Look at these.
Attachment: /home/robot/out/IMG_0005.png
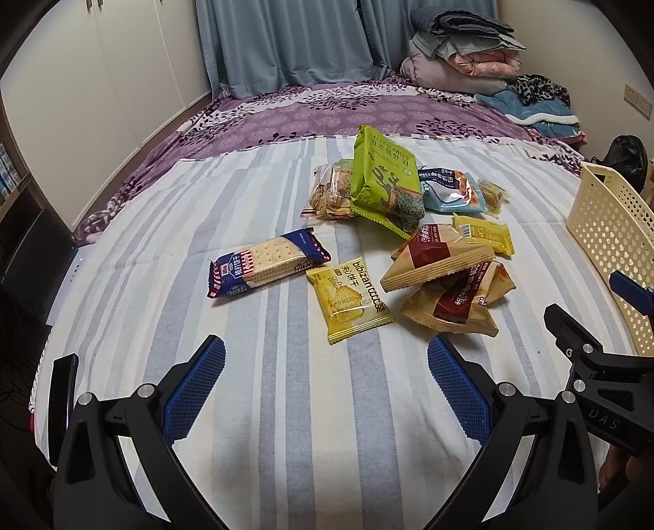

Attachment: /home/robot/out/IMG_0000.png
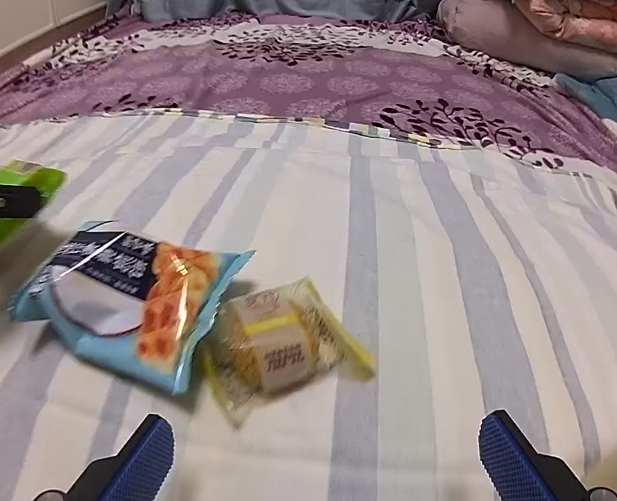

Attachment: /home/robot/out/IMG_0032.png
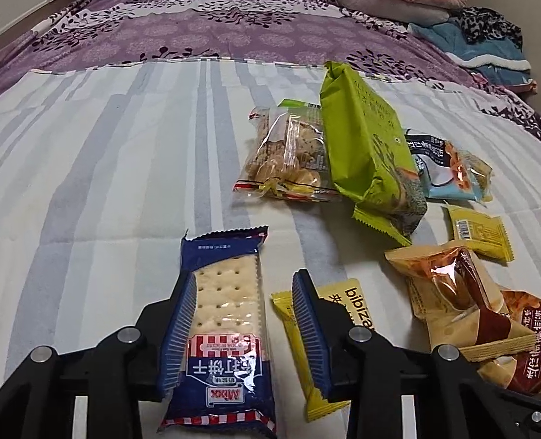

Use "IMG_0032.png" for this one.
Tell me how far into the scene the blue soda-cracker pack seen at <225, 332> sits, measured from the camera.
Estimated at 140 millimeters.
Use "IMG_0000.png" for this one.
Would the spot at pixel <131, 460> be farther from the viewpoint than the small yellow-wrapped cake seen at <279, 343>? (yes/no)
no
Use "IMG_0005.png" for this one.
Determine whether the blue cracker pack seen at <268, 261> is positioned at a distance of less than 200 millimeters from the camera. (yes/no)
no
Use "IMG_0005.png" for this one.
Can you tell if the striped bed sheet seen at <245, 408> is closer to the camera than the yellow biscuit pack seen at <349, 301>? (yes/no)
yes
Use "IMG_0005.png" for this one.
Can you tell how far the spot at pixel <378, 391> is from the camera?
Maybe 167 millimeters.
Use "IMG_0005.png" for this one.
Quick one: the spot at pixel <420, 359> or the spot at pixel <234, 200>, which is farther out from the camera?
The spot at pixel <234, 200> sits farther back.
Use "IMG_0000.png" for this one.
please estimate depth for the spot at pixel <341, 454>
About 137 millimeters.
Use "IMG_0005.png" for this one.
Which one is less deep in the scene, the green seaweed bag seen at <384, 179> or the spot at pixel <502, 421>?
The nearer one is the spot at pixel <502, 421>.
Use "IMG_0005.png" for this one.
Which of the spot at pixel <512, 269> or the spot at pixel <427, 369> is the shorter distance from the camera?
The spot at pixel <427, 369> is the nearer one.
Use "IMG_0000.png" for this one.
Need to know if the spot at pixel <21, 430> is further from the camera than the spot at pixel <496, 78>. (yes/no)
no
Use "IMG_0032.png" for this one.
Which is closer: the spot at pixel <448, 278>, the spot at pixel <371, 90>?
Going with the spot at pixel <448, 278>.
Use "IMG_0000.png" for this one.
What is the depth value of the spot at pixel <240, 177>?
Depth: 311 millimeters.
